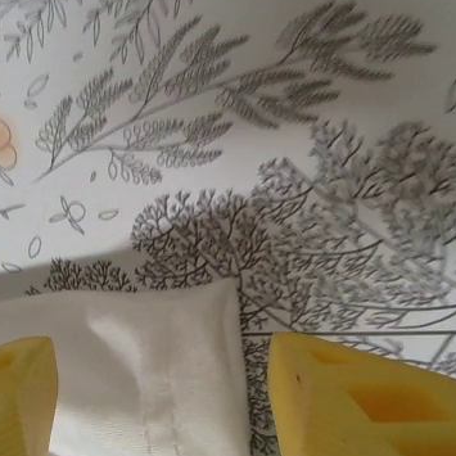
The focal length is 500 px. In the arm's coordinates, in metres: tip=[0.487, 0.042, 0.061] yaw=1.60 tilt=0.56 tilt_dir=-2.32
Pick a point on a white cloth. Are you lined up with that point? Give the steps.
White cloth: at (150, 365)
Where the gripper would land: (225, 293)
Gap right in the image ≈ -0.018 m
Gap up in the image ≈ -0.018 m
Image right, in the arm's axes = (cos(yaw), sin(yaw)) = (cos(1.60), sin(1.60)) = (-0.029, 1.000)
Image up, in the arm's axes = (-sin(yaw), cos(yaw)) = (-1.000, -0.029)
Move = gap right × image right + gap up × image up = -0.018 × (-0.029, 1.000) + (-0.018) × (-1.000, -0.029) = (0.019, -0.017) m
Target = tip + move = (0.487, 0.042) + (0.019, -0.017) = (0.506, 0.025) m
Length of the move = √(0.019² + (-0.017)²) = 0.025 m
Lined up (within 0.02 m)? 0.025 ≥ 0.02, so no
